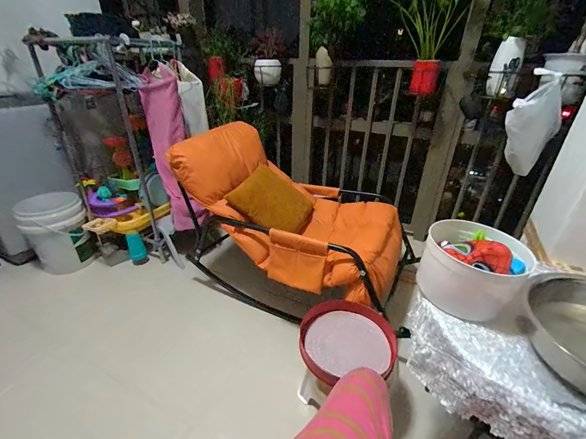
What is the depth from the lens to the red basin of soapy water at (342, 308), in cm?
107.0
